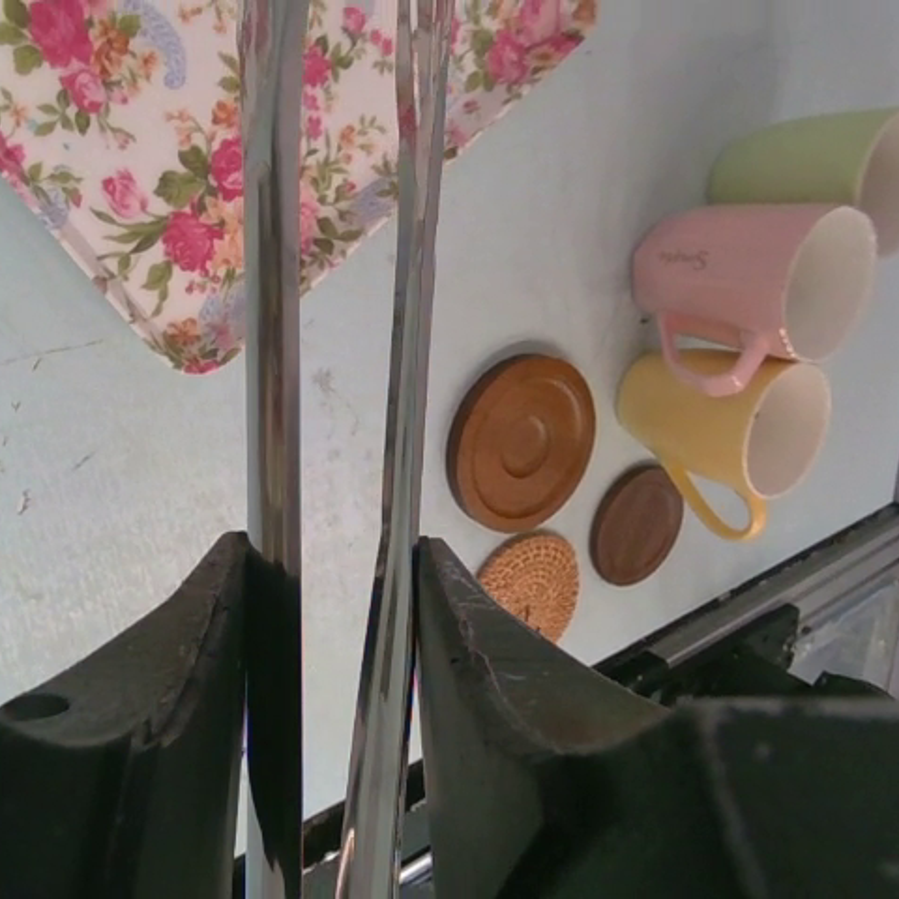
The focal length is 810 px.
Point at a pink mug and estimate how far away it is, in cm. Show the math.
Position in the image: (751, 272)
Endpoints: (754, 205), (754, 371)
Apparent span = 371 - 205 = 166 px
True span ≈ 9.2 cm
Depth = focal length × true span / apparent span = 810 × 9.2 / 166 = 44.9 cm
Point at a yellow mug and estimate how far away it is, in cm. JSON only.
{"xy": [740, 439], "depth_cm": 43.9}
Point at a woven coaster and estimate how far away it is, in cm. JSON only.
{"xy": [530, 570], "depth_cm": 52.2}
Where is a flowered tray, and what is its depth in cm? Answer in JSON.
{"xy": [90, 88], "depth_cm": 31.4}
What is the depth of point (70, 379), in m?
0.343
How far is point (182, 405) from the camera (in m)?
0.374
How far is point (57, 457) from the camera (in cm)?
35.0
